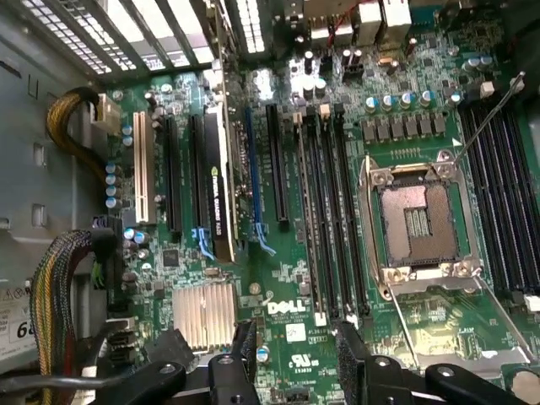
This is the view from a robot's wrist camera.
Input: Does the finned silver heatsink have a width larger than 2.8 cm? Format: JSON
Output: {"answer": true}
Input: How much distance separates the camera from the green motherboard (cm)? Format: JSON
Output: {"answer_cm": 22.4}
